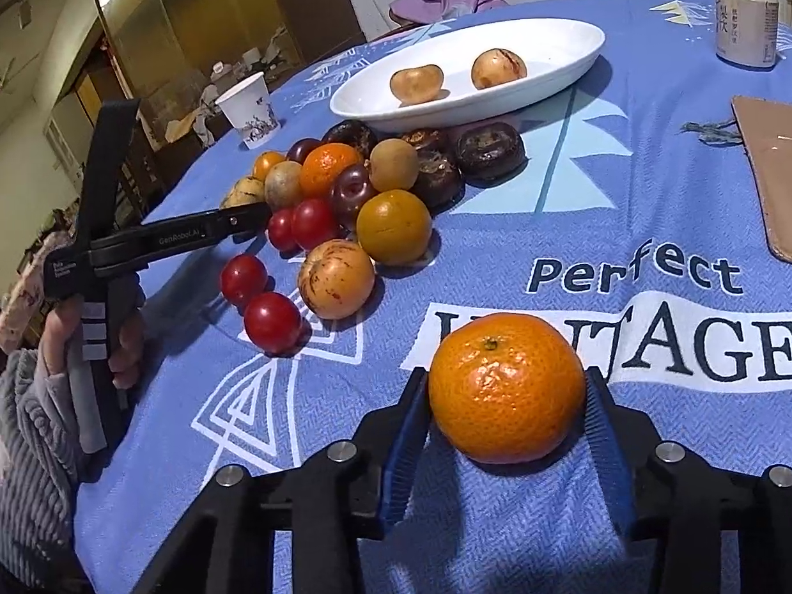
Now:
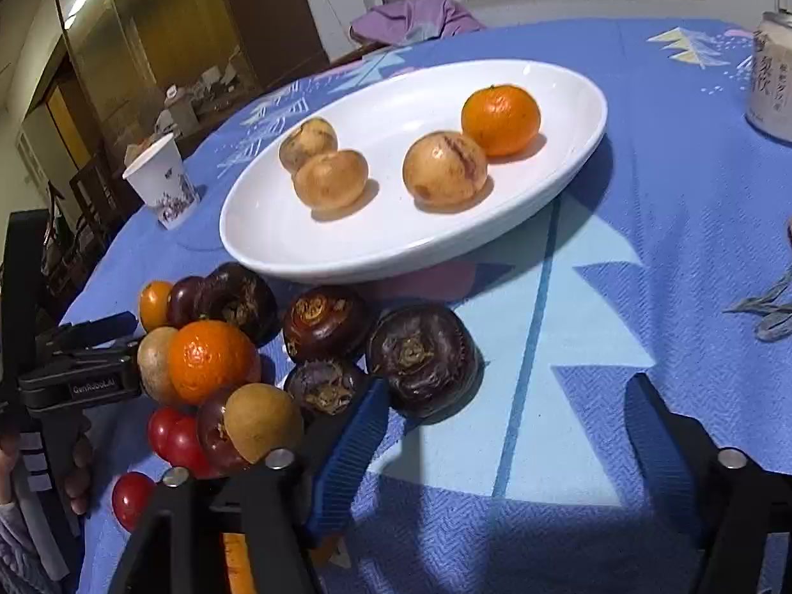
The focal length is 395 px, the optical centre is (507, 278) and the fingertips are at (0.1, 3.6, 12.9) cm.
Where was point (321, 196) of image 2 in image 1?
[412, 90]
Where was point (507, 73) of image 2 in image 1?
[536, 25]
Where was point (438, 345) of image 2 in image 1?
[501, 136]
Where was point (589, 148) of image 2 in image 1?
[590, 52]
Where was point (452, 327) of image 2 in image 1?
[510, 130]
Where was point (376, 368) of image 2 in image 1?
[462, 151]
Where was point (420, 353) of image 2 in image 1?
[491, 141]
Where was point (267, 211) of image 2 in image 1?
[367, 103]
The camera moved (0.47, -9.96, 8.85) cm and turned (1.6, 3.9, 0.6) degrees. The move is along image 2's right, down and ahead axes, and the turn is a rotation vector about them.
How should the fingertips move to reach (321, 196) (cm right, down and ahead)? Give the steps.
In image 1: (412, 90)
Lens distortion: too large to triangulate
Depth by eye ≈ 20.4 cm
Right of the camera ≈ -10.7 cm
Down from the camera ≈ -4.6 cm
Offset = (right, down, depth) - fingertips = (-10.7, -4.6, 20.4) - (0.1, 3.6, 12.9) = (-10.8, -8.2, 7.5) cm
Between the fingers? no
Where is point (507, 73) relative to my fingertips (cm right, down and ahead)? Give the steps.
In image 1: (536, 25)
Lens distortion: too large to triangulate
Depth by eye ≈ 29.0 cm
Right of the camera ≈ -0.1 cm
Down from the camera ≈ -16.6 cm
Offset = (right, down, depth) - fingertips = (-0.1, -16.6, 29.0) - (0.1, 3.6, 12.9) = (-0.2, -20.2, 16.1) cm
Between the fingers? no
